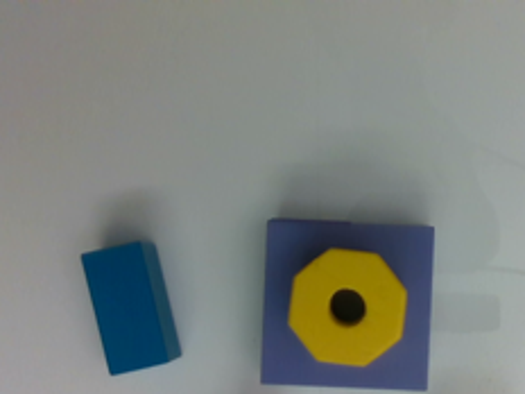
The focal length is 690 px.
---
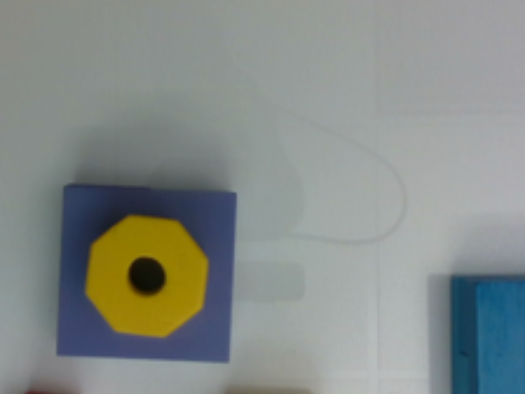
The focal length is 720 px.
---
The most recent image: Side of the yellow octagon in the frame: left.
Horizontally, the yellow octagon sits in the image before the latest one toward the right.
